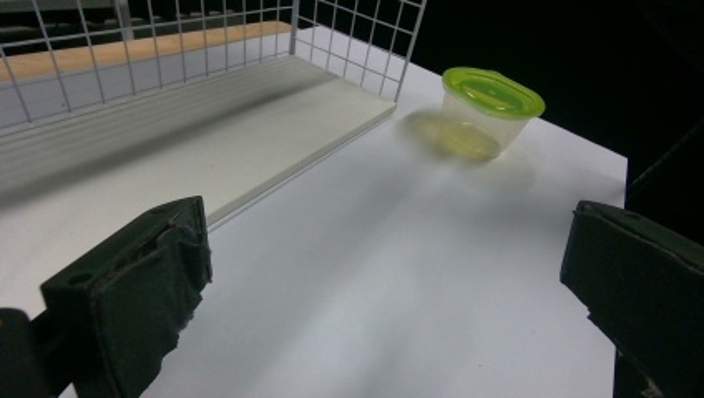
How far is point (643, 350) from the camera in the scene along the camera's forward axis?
0.070 metres

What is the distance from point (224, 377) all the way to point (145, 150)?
0.573 feet

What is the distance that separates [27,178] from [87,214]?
0.050 meters

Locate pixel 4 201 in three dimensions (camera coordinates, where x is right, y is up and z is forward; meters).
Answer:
(-0.196, -0.001, 0.202)

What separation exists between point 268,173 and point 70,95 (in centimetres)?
20.4

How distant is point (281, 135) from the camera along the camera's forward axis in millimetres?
310

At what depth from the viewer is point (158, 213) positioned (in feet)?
0.260

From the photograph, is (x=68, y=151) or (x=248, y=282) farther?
(x=68, y=151)

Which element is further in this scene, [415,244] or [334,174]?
[334,174]

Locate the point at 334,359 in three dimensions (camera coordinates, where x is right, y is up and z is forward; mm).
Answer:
(-9, -83, 187)

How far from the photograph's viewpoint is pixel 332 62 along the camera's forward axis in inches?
19.39

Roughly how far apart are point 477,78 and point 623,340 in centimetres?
36.4

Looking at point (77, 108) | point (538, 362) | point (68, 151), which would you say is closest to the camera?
point (538, 362)

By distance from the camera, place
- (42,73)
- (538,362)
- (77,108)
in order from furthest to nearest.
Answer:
1. (42,73)
2. (77,108)
3. (538,362)

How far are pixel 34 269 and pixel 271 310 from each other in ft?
0.387

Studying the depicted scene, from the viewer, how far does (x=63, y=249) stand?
0.188 m

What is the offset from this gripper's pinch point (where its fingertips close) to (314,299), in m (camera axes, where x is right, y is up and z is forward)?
(-0.032, -0.051, 0.098)

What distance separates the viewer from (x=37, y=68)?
347 mm

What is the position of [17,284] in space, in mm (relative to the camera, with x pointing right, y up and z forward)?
(-159, -40, 170)

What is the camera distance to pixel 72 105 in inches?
11.93

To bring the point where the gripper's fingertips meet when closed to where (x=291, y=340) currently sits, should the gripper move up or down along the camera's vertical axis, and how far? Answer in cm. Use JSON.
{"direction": "down", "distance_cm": 6.7}

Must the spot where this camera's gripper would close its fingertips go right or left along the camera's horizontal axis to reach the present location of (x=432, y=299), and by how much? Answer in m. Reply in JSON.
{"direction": "right", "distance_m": 0.041}

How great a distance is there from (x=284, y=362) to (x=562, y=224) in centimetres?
26.6

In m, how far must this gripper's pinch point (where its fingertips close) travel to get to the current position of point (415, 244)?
0.156

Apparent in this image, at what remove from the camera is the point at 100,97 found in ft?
1.048

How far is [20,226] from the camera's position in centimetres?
19.2

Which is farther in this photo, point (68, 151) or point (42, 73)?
point (42, 73)
